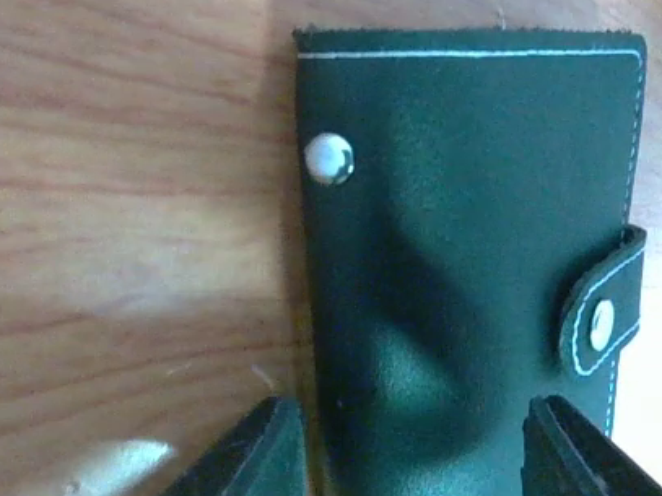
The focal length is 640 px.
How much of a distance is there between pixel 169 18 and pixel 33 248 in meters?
0.030

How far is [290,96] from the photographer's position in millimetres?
87

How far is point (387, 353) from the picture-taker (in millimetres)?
93

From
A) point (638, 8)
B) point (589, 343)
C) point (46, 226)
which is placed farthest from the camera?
point (638, 8)

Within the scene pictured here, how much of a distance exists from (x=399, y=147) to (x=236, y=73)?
0.023 metres

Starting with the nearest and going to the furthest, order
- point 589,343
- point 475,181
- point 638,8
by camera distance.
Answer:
point 475,181
point 589,343
point 638,8

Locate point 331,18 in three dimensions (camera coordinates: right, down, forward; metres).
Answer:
(0.000, -0.032, 0.088)

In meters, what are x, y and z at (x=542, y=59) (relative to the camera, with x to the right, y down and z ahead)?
(0.034, -0.030, 0.097)

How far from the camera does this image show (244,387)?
0.095 metres

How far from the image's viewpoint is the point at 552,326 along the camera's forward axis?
0.369 ft

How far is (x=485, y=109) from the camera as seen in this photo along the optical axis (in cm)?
9.1

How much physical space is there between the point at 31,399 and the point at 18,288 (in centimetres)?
1.3

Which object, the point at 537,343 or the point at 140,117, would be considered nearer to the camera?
the point at 140,117

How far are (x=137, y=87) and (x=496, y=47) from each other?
5.1 centimetres

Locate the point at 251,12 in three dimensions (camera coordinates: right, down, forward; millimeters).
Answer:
(-10, -30, 80)

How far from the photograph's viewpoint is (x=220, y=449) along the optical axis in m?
0.078

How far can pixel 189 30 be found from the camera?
76mm

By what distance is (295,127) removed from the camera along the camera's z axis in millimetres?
89

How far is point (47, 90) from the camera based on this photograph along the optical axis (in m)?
0.069

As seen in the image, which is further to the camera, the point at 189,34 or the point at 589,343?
the point at 589,343

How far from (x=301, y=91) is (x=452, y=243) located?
0.031 m

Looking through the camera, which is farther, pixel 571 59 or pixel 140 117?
pixel 571 59

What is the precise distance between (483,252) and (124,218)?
0.051 meters
